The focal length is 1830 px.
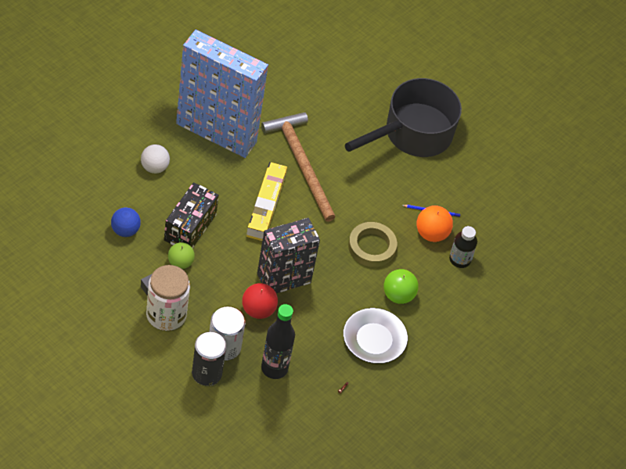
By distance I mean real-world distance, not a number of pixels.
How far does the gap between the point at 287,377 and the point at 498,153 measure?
83.6 centimetres

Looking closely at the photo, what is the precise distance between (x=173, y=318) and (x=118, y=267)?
0.691ft

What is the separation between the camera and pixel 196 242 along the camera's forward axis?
13.675 feet

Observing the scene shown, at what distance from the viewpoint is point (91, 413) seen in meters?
3.890

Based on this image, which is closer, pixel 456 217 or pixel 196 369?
pixel 196 369

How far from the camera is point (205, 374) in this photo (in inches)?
154.22

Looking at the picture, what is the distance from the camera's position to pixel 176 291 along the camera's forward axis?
12.887ft

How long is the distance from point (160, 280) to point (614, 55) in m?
1.421

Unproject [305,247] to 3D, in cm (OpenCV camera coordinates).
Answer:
(-1.6, 2.8, 400.8)

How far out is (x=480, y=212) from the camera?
431.9 centimetres

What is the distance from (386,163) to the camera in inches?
172.07

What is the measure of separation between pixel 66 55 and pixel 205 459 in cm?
114.3

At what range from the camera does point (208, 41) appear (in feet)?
13.604

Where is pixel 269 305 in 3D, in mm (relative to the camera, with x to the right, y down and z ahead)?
(-95, 156, 4029)

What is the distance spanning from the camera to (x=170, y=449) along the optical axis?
12.673 ft

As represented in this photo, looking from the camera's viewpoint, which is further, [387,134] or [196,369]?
[387,134]
